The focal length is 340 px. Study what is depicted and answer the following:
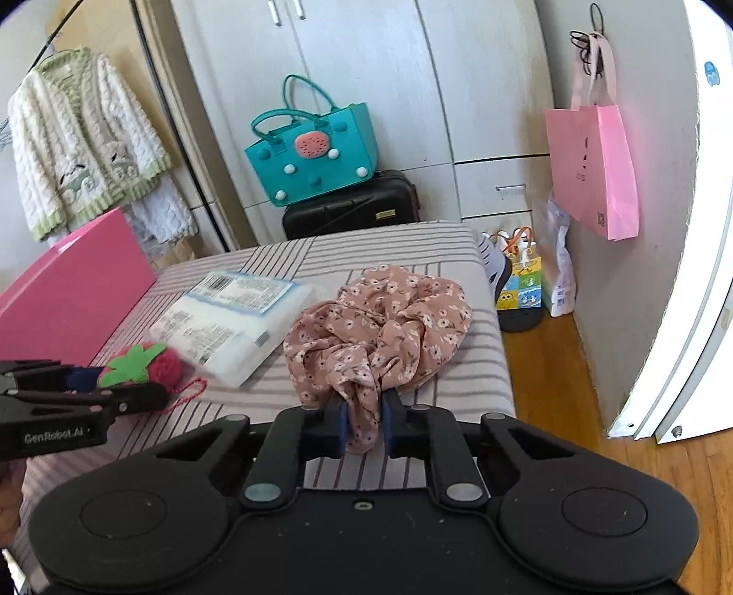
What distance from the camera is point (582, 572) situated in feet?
0.11

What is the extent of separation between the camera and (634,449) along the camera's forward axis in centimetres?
61.4

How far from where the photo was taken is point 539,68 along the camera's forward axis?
67.0cm

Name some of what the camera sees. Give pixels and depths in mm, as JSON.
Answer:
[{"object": "strawberry", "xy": [151, 363], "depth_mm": 186}, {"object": "pink floral scrunchie", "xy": [380, 330], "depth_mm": 158}]

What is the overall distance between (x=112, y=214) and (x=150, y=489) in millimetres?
370

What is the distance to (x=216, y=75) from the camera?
75.6 cm

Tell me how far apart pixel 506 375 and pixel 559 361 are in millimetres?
909

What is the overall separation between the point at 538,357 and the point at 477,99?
773 millimetres

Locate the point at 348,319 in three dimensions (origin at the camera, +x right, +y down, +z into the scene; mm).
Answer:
(-7, 0, 161)

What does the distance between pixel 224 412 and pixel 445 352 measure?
0.12 m

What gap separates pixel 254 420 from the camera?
6.59 inches

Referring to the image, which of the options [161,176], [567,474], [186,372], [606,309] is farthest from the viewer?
[161,176]

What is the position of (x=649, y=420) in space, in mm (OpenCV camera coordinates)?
(694, 246, 584)

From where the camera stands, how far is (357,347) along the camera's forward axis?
0.15m

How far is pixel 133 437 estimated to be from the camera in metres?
0.17

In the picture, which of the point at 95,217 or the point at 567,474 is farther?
the point at 95,217

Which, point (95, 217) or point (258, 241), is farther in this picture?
point (258, 241)

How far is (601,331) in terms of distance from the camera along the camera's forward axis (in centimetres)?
74.2
